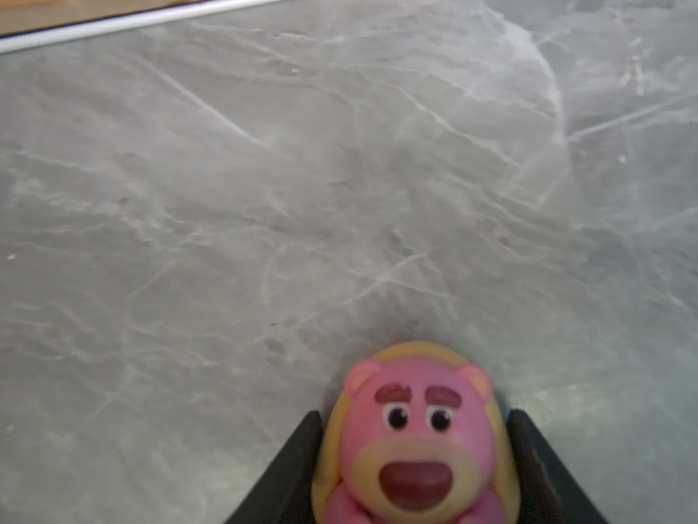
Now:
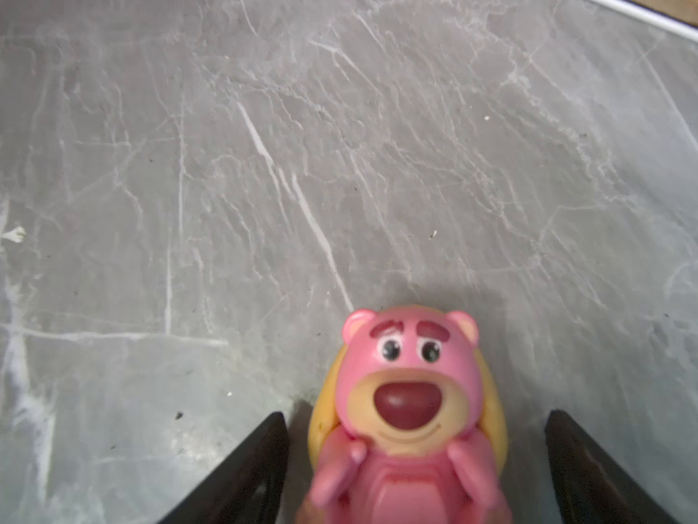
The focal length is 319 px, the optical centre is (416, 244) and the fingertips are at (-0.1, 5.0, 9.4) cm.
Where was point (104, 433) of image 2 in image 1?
out of view
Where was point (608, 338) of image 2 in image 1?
[230, 390]
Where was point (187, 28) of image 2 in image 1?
out of view
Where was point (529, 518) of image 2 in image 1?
out of view
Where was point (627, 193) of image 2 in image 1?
[191, 230]
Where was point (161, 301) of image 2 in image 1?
out of view
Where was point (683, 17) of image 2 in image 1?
[155, 5]
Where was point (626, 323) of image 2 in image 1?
[241, 361]
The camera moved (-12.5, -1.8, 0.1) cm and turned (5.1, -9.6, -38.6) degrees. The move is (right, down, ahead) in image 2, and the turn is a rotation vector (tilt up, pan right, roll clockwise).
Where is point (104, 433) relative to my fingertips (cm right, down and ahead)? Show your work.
In image 1: out of view, so can't triangulate
Depth by eye ≈ 9.9 cm
Right of the camera ≈ -9.8 cm
Down from the camera ≈ 5.5 cm
From the fingertips = (right, down, depth) − fingertips = (-9.8, 5.5, 9.9) − (-0.1, 5.0, 9.4) = (-9.7, 0.5, 0.5) cm
Is that point where the fingertips would close? no
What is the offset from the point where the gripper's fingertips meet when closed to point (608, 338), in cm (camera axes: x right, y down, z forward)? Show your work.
In image 1: (230, 390)
Lens distortion: small
Corrected for the turn = (230, 390) rotated by (-5.1, 9.6, 38.6) degrees = (235, 284)
Shift in x = 235 − 608 = -373 px
Pixels from centre = 235 − 416 = -181 px
Depth = (focal length × move right − pixels from centre × move ahead) / shift = (319 × (-12.5) − (-181) × 0.1) / (-373) = (-3987.5 − (-18.1)) / (-373) = -3969.4 / (-373) = 10.6 cm
Right of the camera ≈ 6.4 cm
Down from the camera ≈ 2.9 cm
From the fingertips = (right, down, depth) − fingertips = (6.4, 2.9, 10.6) − (-0.1, 5.0, 9.4) = (6.5, -2.1, 1.2) cm
Is that point where the fingertips would close? no
